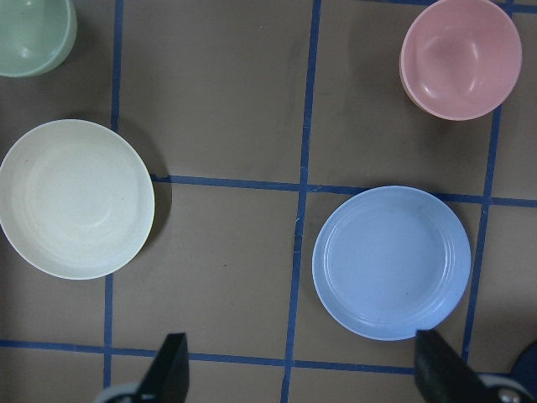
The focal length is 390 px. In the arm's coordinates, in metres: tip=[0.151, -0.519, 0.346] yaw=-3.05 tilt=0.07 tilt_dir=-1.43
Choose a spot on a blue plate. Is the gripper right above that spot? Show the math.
Blue plate: pixel (392, 264)
Where the gripper would land: (281, 233)
Gap right in the image: about 0.145 m
Gap up in the image: about -0.043 m
Image right, in the arm's axes = (cos(yaw), sin(yaw)) = (cos(-3.05), sin(-3.05)) = (-0.996, -0.091)
Image up, in the arm's axes = (-sin(yaw), cos(yaw)) = (0.091, -0.996)
Move = gap right * image right + gap up * image up = 0.145 * (-0.996, -0.091) + (-0.043) * (0.091, -0.996) = (-0.148, 0.030) m
Target = tip + move = (0.151, -0.519) + (-0.148, 0.030) = (0.003, -0.489) m
Distance to move = sqrt((-0.148)^2 + 0.030^2) = 0.151 m
Lined up (within 0.02 m)? 0.151 >= 0.02, so no
